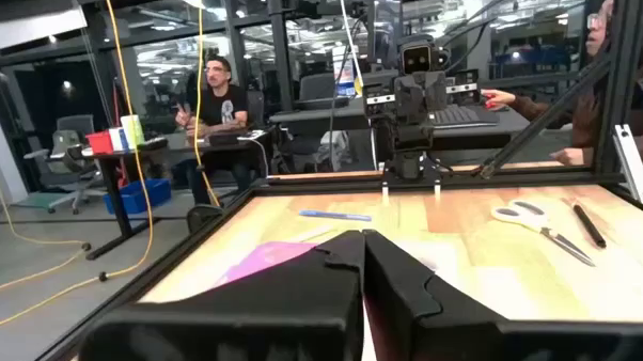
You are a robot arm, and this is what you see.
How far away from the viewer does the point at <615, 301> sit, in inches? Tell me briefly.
Approximately 14 in.
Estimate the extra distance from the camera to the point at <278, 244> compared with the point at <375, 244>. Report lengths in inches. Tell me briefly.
The gap is 17 in.
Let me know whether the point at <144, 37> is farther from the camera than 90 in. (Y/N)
Y
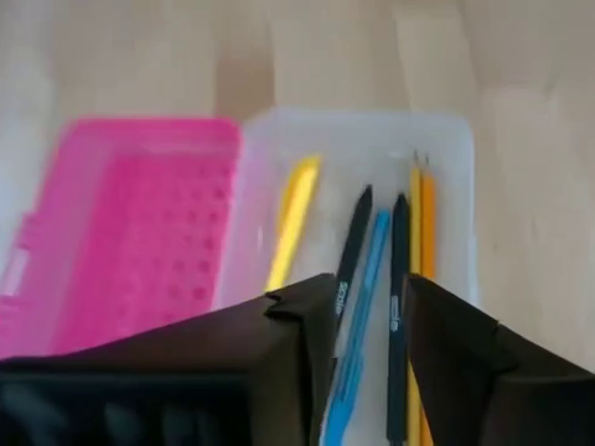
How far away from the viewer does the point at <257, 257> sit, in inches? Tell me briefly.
Approximately 10 in.
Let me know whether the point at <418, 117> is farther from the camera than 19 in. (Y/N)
N
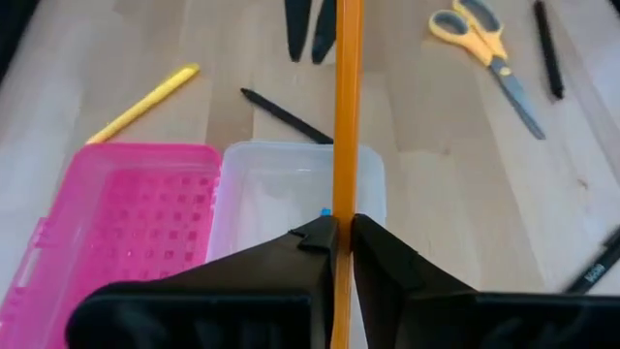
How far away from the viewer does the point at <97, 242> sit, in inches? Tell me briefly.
Approximately 11 in.
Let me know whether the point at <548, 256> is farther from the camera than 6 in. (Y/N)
Y
